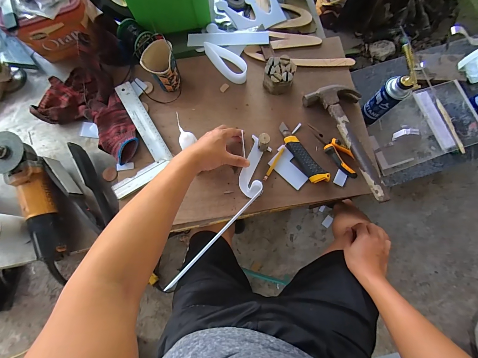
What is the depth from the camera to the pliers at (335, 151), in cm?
52.8
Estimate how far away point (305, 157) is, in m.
0.52
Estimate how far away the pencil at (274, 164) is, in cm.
53.9
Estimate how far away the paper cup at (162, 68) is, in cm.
54.3
